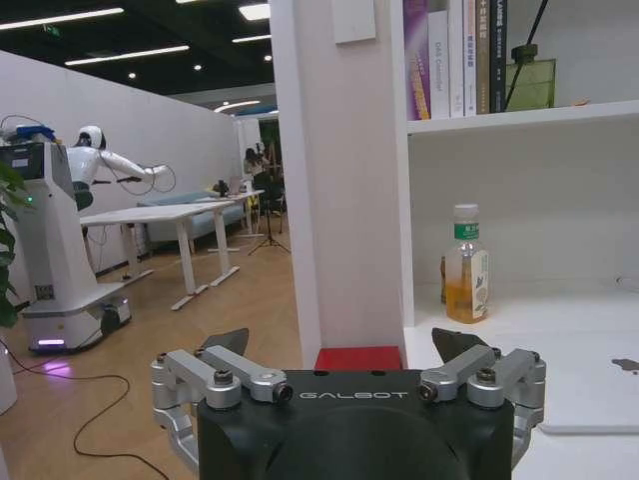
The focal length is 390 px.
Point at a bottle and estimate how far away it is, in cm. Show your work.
Location: (466, 259)
Endpoints: (467, 204), (467, 322)
Size in the image = 322 - 204 = 118 px
True size: about 20.3 cm
Depth = focal length * true size / size in the image = 390 * 20.3 / 118 = 67.1 cm
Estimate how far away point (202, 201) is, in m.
4.529
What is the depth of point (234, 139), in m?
7.101
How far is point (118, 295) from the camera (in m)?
2.778
